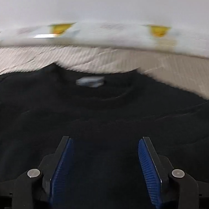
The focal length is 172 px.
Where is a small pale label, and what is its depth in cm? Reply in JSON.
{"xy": [90, 81], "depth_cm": 29.1}
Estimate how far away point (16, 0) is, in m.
0.383
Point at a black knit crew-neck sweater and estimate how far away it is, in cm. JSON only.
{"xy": [91, 119], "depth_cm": 23.4}
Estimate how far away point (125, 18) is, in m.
0.388
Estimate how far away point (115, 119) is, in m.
0.233
